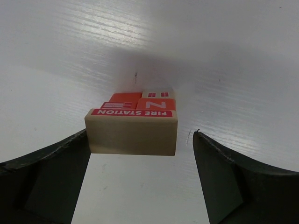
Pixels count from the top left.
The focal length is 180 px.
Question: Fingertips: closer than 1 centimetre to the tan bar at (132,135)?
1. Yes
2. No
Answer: 2. No

